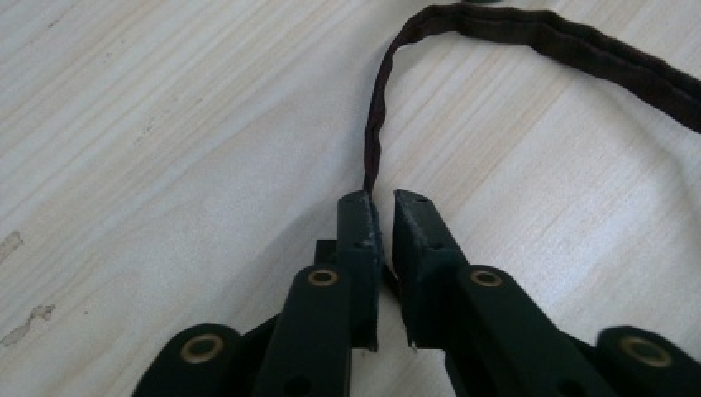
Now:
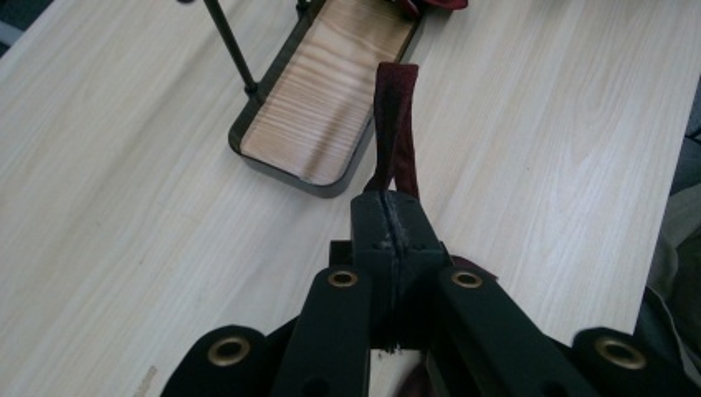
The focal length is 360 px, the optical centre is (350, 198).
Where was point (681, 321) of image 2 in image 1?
out of view
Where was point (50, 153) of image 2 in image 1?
out of view
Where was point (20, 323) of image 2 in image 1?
out of view
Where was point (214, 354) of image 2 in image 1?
on the gripper
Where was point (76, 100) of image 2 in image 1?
out of view
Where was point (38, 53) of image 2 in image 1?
out of view
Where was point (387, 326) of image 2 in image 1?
on the gripper
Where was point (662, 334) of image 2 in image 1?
out of view
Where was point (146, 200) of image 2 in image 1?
out of view
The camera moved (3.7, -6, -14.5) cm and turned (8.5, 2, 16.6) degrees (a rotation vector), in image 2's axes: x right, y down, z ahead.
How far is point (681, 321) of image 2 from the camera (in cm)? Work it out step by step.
In image 1: out of view, so can't triangulate
Estimated depth: about 29.2 cm
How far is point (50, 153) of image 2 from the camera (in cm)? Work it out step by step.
In image 1: out of view, so can't triangulate
Estimated depth: about 31.7 cm
